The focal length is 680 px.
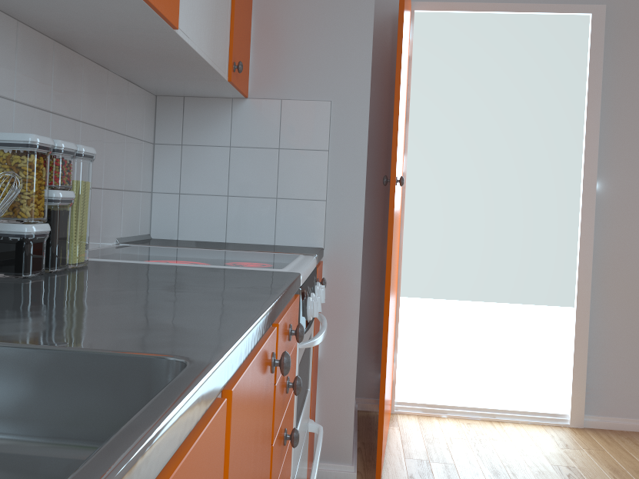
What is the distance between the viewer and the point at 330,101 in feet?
8.29

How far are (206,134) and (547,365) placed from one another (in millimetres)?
8469

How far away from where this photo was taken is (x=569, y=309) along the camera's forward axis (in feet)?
52.5

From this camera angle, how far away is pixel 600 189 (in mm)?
3384

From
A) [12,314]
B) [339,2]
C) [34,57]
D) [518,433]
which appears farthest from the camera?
[518,433]

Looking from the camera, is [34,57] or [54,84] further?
[54,84]

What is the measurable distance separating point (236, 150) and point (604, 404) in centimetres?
223

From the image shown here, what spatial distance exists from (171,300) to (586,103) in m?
2.86

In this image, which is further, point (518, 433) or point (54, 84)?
point (518, 433)

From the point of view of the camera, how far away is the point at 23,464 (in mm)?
667

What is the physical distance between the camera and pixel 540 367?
971 cm

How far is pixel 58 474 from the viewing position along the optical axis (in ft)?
2.12

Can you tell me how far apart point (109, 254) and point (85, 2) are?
688 millimetres

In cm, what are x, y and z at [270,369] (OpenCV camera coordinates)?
(-8, 20, 108)

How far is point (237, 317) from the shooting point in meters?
0.93

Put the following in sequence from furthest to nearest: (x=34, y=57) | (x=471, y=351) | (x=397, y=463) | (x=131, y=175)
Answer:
(x=471, y=351) → (x=397, y=463) → (x=131, y=175) → (x=34, y=57)

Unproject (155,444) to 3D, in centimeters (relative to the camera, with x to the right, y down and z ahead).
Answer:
(-11, 14, 46)

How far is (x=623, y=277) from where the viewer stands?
3397mm

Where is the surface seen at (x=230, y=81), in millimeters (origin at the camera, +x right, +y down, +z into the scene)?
(-292, -519, 2202)

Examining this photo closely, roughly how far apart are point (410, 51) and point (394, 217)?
45.6 inches

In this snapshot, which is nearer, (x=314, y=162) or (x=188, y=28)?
(x=188, y=28)

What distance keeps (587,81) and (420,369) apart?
6.37m

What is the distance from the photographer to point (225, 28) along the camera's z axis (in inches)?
83.7
